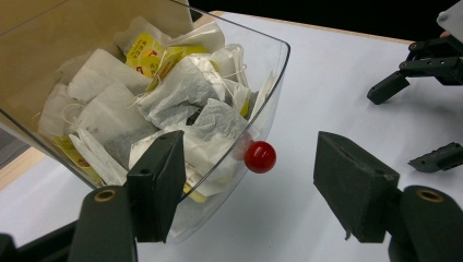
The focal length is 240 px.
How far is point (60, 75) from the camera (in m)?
0.175
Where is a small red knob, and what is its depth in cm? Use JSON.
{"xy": [261, 154], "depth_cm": 12.1}
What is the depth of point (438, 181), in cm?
21.7
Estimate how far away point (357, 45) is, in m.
0.362
